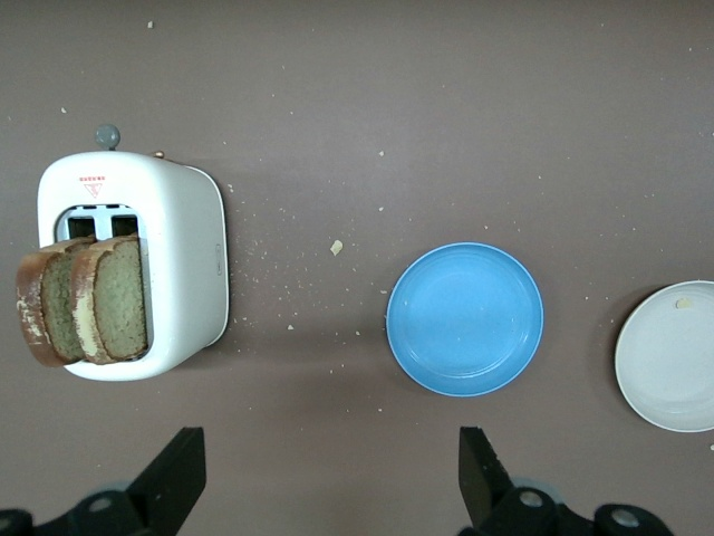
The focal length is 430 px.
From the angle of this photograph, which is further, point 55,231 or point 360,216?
point 360,216

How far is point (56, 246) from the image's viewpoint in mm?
372

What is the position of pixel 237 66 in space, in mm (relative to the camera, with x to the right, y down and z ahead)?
(-155, -259, 540)

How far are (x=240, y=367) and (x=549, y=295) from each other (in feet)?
1.383

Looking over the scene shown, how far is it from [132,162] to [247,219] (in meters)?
0.176

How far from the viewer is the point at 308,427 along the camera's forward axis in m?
0.587

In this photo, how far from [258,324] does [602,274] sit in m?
0.458

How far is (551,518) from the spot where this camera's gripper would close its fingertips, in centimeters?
8.6

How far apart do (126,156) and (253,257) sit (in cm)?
20.1

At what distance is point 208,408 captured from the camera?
1.923ft

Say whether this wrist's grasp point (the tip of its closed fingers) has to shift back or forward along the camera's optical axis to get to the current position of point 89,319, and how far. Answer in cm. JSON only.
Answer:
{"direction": "forward", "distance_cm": 17.6}

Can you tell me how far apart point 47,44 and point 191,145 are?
0.711 ft

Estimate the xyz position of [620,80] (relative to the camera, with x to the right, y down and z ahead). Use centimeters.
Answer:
(32.6, -24.0, 53.6)

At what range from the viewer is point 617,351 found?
0.557m

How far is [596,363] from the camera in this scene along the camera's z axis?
0.575 meters

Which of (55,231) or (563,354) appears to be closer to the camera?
(55,231)

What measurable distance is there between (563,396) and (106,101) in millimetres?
713

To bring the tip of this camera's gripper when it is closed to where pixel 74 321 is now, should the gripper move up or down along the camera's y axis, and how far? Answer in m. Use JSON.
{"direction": "up", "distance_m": 0.024}

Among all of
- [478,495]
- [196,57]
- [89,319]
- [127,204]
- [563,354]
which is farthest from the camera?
[563,354]

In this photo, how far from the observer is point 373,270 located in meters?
0.565

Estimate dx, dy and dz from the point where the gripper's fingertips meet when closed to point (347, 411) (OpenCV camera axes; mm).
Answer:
(-7, 125, 420)

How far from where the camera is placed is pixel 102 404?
23.13 inches

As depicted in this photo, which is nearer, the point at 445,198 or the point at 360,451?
the point at 445,198

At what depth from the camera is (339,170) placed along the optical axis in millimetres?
552

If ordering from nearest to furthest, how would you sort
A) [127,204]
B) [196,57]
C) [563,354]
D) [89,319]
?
[89,319] → [127,204] → [196,57] → [563,354]

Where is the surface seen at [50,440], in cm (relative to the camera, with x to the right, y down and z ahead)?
(-42.9, 23.2, 59.4)

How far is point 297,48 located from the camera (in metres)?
0.537
